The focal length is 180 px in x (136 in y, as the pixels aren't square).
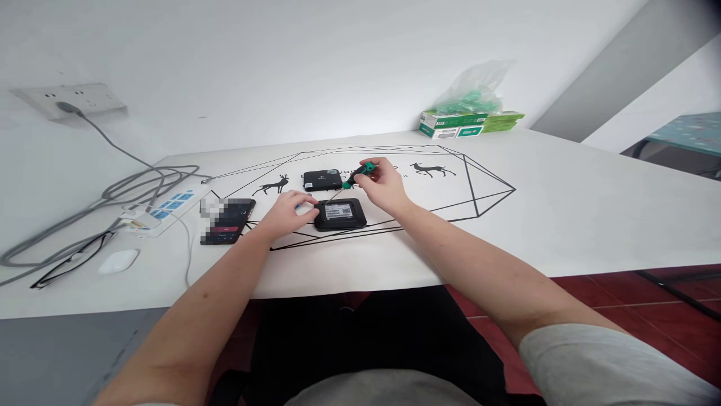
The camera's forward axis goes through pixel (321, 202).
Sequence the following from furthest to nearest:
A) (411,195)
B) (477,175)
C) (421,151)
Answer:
1. (421,151)
2. (477,175)
3. (411,195)

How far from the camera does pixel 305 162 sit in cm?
64.1

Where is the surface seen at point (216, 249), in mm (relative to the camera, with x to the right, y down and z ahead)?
(-217, 129, 366)

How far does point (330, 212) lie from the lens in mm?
392

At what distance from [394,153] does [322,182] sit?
33.2 centimetres

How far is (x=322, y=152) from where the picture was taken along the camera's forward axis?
693 mm

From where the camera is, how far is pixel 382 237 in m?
0.35

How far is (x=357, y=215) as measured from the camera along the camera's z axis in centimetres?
38.0

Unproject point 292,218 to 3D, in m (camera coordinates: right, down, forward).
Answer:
(-0.055, 0.041, 0.330)

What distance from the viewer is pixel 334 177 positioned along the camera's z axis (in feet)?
1.68

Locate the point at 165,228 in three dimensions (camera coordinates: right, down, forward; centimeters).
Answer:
(-37.1, 8.4, 42.1)

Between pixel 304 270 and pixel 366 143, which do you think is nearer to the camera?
pixel 304 270

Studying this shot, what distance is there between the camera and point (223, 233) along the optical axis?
0.39 m

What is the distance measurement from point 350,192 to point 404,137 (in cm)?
51.4

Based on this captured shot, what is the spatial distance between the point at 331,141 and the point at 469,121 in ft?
1.73

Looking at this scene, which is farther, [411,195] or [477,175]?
[477,175]

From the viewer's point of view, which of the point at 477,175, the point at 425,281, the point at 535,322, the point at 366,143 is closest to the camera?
the point at 535,322

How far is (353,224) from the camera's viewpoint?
0.37 metres

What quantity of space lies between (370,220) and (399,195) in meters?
0.11

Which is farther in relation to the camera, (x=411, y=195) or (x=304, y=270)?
(x=411, y=195)

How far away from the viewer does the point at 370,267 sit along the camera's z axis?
29.6 cm

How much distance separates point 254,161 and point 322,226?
50.1 cm

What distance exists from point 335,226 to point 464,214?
10.93 inches
